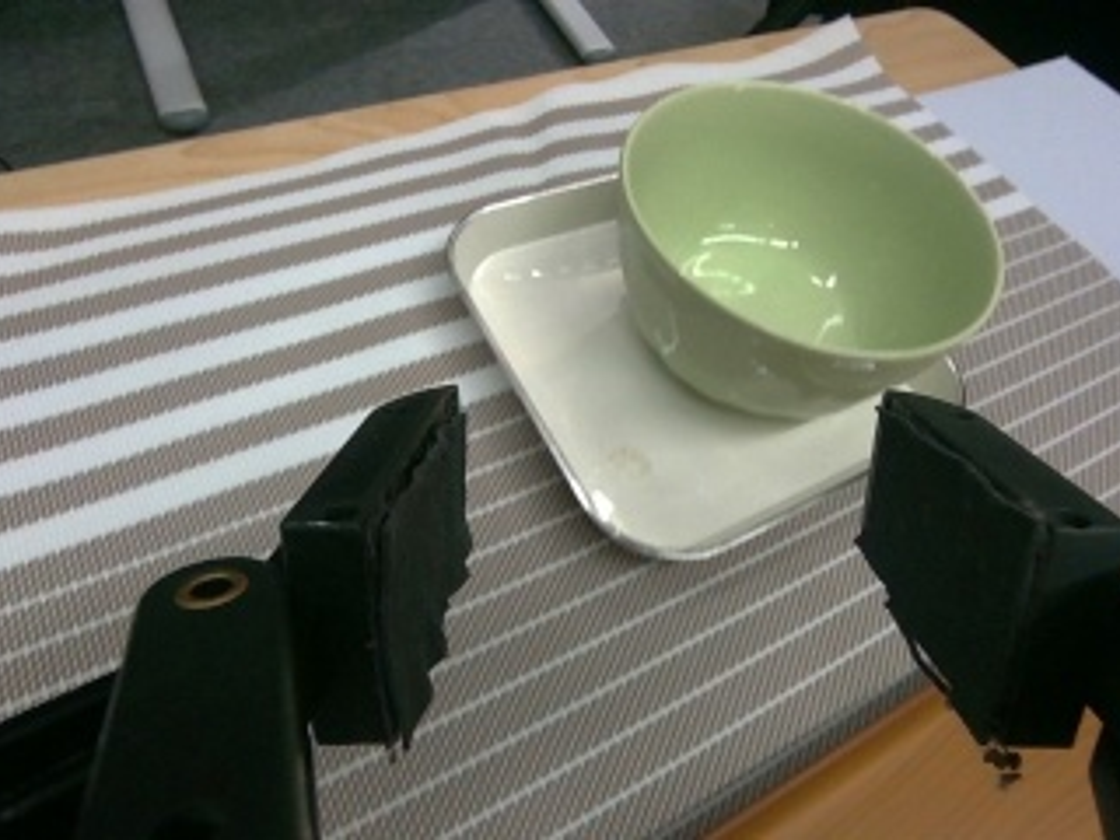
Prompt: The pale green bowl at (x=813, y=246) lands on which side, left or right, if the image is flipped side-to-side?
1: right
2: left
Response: 2

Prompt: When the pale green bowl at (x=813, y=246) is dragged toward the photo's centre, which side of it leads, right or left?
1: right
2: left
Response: 2

